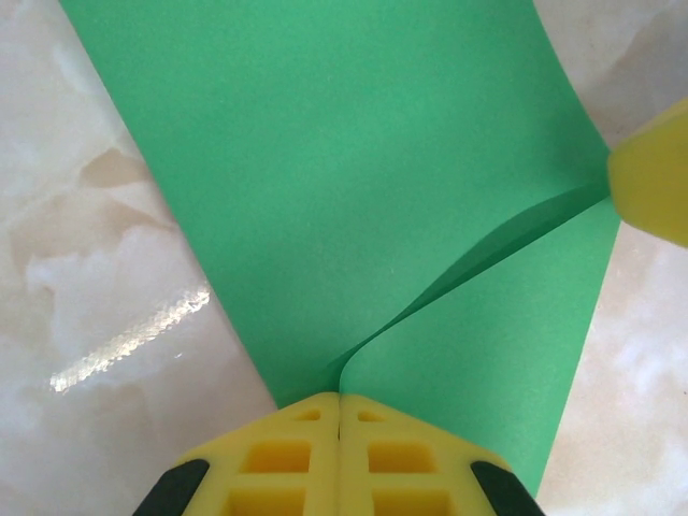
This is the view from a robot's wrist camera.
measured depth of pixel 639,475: 11.0 cm
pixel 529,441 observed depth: 10.2 cm
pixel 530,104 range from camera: 9.9 cm
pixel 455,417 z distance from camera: 9.8 cm
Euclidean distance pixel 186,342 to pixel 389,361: 4.4 cm
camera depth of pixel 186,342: 8.9 cm
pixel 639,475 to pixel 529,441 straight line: 3.6 cm
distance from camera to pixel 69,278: 8.5 cm
